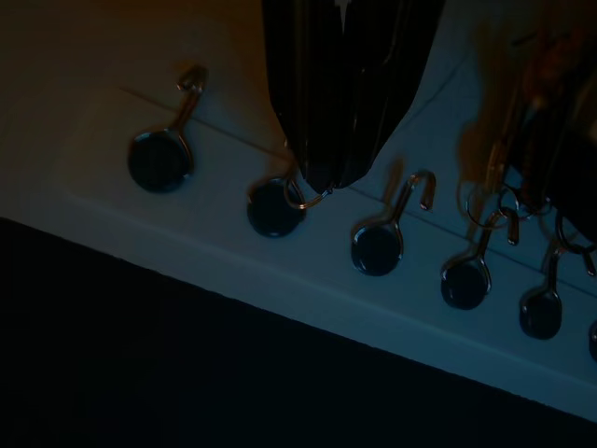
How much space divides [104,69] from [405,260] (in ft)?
0.431

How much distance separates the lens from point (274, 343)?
14.3 centimetres

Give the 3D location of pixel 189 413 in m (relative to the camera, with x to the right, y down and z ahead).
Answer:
(-0.042, 0.070, 0.141)

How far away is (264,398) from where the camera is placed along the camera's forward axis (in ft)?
0.477

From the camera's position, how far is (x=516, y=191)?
14.2cm

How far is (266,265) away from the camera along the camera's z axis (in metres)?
0.137

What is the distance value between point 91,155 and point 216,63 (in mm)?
54

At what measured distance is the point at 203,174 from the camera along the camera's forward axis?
5.17 inches

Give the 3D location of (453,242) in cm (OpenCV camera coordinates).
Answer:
(6.5, 0.5, 15.5)

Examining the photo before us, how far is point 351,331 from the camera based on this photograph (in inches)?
5.78

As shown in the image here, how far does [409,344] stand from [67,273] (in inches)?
5.21

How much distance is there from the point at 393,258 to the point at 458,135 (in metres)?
0.062

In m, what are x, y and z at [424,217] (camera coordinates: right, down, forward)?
(0.052, -0.005, 0.153)

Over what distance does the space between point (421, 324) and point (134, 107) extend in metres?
0.137

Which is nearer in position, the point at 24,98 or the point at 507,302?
the point at 24,98

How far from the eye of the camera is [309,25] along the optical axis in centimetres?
6.6

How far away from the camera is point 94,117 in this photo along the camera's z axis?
0.124m

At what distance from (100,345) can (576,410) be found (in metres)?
0.213

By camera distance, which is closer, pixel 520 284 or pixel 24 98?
pixel 24 98

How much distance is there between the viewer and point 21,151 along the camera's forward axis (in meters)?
0.120
